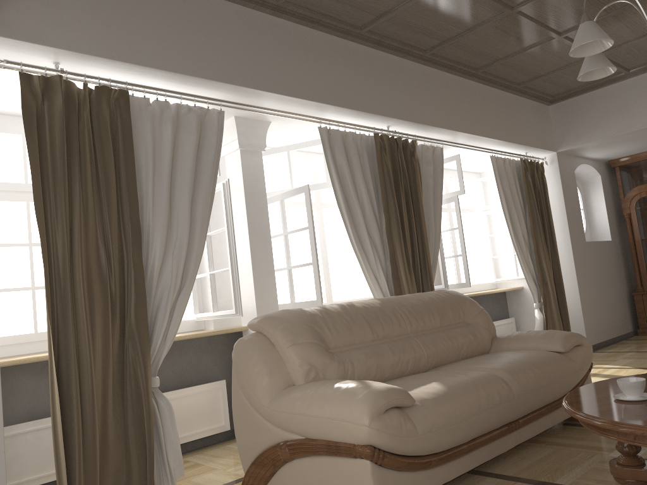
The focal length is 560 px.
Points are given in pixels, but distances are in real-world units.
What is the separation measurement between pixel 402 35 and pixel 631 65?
2805mm

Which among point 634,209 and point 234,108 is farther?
point 634,209

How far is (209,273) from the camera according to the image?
3.90 metres

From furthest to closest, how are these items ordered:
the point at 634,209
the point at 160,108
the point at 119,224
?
the point at 634,209 → the point at 160,108 → the point at 119,224

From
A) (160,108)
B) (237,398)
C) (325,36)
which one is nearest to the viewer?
(237,398)

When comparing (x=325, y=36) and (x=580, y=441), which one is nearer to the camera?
(x=580, y=441)

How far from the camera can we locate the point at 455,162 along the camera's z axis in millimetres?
6414

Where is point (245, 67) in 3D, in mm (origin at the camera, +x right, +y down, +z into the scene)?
(-493, -1104, 3541)

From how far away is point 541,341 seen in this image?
3468 millimetres

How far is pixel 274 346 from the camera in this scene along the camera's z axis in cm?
284

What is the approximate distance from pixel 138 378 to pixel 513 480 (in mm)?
1910

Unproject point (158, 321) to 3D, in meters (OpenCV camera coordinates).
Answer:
(-0.91, 0.44, 3.08)

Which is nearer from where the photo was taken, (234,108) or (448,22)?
(234,108)

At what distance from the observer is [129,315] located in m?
2.93

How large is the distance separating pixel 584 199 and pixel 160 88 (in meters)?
6.03

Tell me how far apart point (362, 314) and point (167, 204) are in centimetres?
128

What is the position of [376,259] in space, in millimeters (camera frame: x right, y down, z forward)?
(410, 135, 4350)

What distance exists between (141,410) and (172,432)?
0.24 meters

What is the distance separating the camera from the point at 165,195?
3.20 m

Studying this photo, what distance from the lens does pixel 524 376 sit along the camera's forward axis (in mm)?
2938

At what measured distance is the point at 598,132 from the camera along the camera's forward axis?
6.14 m

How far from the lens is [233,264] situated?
367cm

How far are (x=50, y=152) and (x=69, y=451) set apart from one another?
1.44 m
